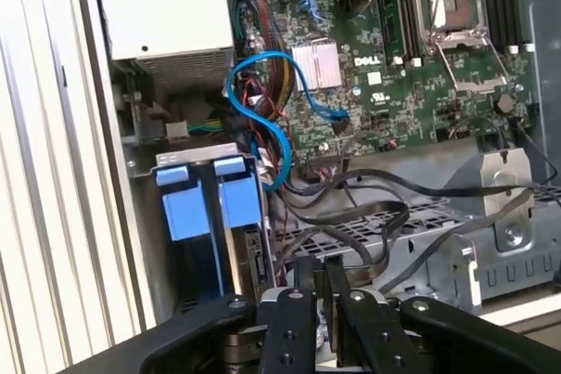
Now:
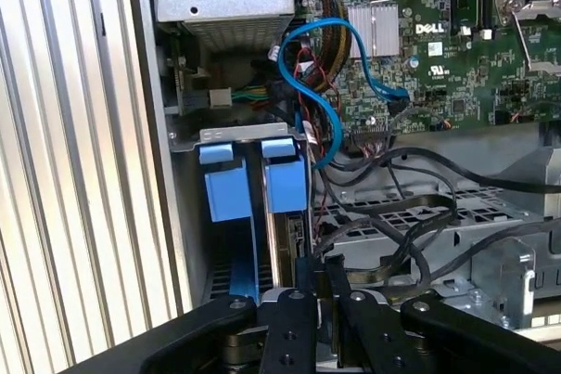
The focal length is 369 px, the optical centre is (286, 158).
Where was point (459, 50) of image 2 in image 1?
[395, 78]
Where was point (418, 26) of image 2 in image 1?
[357, 59]
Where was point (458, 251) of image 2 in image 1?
[413, 256]
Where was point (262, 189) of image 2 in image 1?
[220, 208]
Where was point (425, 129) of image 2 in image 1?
[374, 150]
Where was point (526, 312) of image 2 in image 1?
[475, 303]
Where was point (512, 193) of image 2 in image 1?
[457, 200]
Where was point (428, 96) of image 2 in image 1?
[374, 121]
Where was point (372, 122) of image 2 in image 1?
[325, 147]
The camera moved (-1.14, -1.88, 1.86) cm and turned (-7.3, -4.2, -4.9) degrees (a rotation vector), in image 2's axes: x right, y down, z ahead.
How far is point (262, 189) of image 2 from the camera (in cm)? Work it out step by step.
Same point in image 1: (220, 208)
Lens distortion: small
With the camera's turn undone = (220, 208) rotated by (7.3, 4.2, 4.9) degrees = (246, 156)
Disparity in y = 156 - 189 = -33 px
Pixels from centre = 156 - 158 = -2 px
Depth = (focal length · move down - pixels from centre · move ahead) / disparity = (369 · (-1.88) - (-2) · 1.86) / (-33) = (-693.72 - (-3.72)) / (-33) = -690 / (-33) = 20.9 cm
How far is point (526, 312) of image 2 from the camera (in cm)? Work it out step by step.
Same point in image 1: (475, 303)
Lens distortion: small
With the camera's turn undone = (475, 303) rotated by (7.3, 4.2, 4.9) degrees = (490, 272)
Disparity in y = 272 - 312 = -40 px
Pixels from centre = 272 - 158 = 114 px
Depth = (focal length · move down - pixels from centre · move ahead) / disparity = (369 · (-1.88) - 114 · 1.86) / (-40) = (-693.72 - 212.04) / (-40) = -905.76 / (-40) = 22.6 cm
